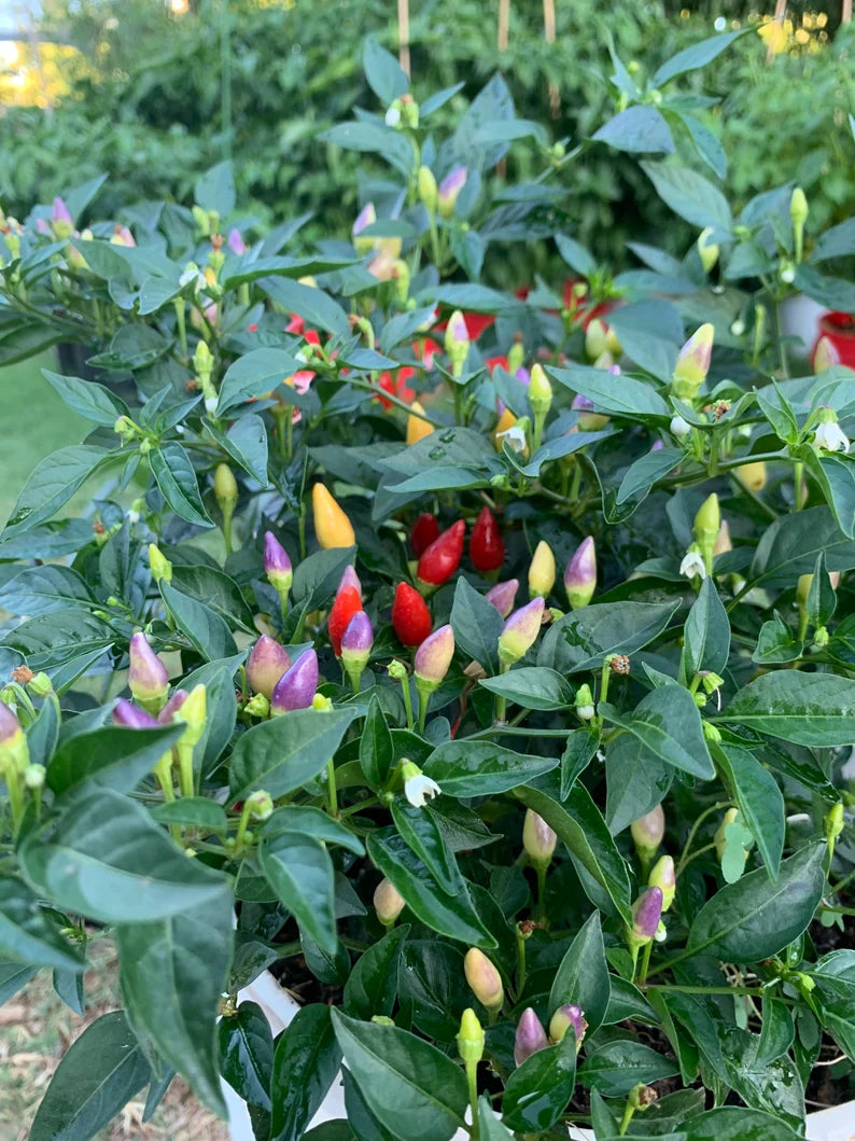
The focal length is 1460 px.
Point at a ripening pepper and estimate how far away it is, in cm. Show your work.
Location: (342, 614)
Endpoints: (335, 655), (351, 585)
Span in pixels = √((351 - 335)² + (655 - 585)²) = 72 px
Real span ≈ 2.2 cm
Distance = focal length × real span / span in pixels = 1460 × 2.2 / 72 = 44.6 cm
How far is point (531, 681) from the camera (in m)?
0.42
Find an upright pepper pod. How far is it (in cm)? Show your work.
Location: (442, 556)
Endpoints: (424, 585), (463, 522)
Span in pixels = √((463 - 424)² + (585 - 522)²) = 74 px
Real span ≈ 2.6 cm
Distance = focal length × real span / span in pixels = 1460 × 2.6 / 74 = 51.3 cm
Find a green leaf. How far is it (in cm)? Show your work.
Location: (179, 987)
Endpoints: (174, 914), (209, 1108)
Span in pixels = √((209 - 174)² + (1108 - 914)²) = 197 px
Real span ≈ 4.4 cm
Distance = focal length × real span / span in pixels = 1460 × 4.4 / 197 = 32.6 cm
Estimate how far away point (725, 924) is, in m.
0.44
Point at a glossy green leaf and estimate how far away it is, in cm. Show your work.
Location: (760, 910)
Endpoints: (695, 952), (822, 871)
Span in pixels = √((822 - 695)² + (952 - 871)²) = 151 px
Real span ≈ 4.5 cm
Distance = focal length × real span / span in pixels = 1460 × 4.5 / 151 = 43.5 cm
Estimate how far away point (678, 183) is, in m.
0.64
